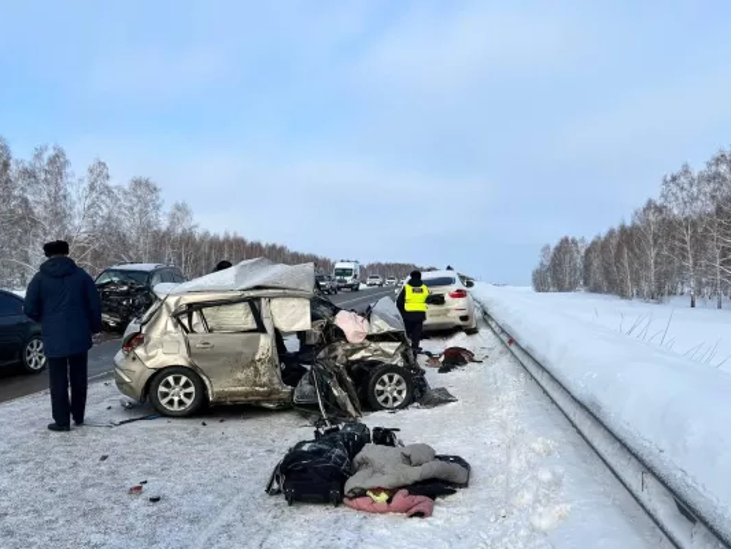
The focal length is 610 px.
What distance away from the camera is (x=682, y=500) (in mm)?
2751

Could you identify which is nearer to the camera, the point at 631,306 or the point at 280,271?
the point at 280,271

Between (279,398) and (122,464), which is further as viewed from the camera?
(279,398)

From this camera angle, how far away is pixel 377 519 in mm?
4316

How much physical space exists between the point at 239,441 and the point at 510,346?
20.2ft

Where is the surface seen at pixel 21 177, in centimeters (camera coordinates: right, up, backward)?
(-2741, 769, -4720)

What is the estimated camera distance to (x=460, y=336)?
16.1m

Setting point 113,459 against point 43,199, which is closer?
point 113,459

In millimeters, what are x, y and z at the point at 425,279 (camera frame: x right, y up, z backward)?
(1645, -135, -16930)

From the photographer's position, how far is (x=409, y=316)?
1250 cm

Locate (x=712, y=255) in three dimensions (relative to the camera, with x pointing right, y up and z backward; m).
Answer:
(31.80, 1.69, -58.02)

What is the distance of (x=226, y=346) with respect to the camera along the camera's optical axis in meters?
7.25

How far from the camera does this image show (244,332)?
7351 millimetres

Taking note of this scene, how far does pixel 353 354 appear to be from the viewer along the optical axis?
7.79 metres

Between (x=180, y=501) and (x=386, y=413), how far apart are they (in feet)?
10.9

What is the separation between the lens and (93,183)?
48015mm

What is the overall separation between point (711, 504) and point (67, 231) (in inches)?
1984

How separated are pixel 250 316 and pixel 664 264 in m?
72.8

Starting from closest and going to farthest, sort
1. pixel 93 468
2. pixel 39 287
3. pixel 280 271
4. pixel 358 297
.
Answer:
pixel 93 468
pixel 39 287
pixel 280 271
pixel 358 297

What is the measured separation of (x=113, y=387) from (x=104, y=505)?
5037 mm

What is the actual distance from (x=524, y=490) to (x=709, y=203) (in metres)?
62.2

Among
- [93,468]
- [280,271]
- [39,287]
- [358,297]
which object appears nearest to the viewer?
[93,468]

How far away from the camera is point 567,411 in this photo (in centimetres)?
573
